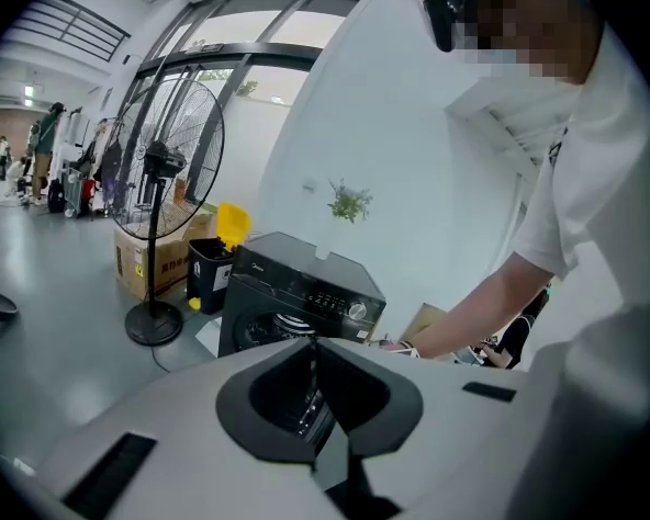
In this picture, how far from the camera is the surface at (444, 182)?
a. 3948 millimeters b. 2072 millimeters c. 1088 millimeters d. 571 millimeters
c
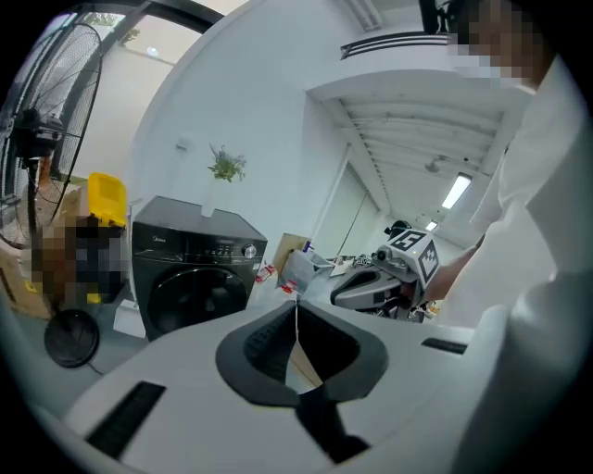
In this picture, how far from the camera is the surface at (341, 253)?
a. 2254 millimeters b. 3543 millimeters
b
